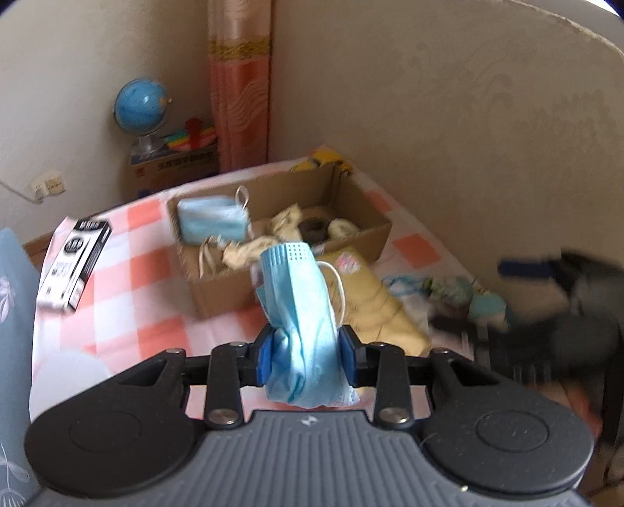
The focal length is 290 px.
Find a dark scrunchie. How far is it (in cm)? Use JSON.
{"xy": [312, 229], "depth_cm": 36.1}
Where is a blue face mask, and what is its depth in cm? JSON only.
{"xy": [306, 377], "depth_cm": 11.9}
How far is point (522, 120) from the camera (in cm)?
22.8
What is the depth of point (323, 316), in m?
0.13
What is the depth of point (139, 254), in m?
0.34
